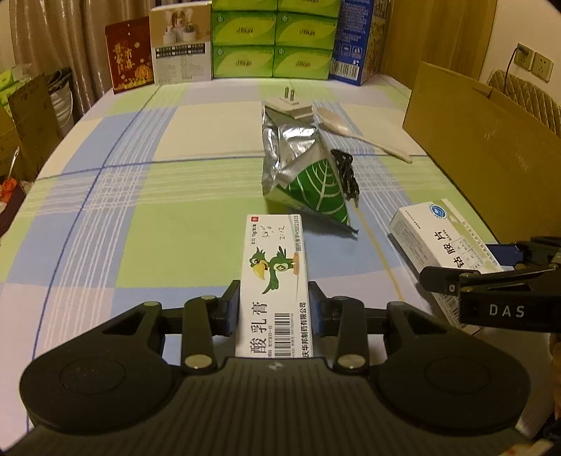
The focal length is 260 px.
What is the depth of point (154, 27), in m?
0.386
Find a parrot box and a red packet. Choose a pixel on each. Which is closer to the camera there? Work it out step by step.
Parrot box: at (273, 319), depth ~ 13.0 cm
Red packet: at (129, 53), depth ~ 40.7 cm
Comparison: 13.0 < 40.7
Answer: parrot box
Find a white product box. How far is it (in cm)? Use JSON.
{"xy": [431, 232], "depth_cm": 18.8}
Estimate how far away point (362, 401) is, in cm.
4.6
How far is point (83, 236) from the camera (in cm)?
20.4
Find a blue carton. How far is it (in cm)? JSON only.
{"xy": [361, 29], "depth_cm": 44.3}
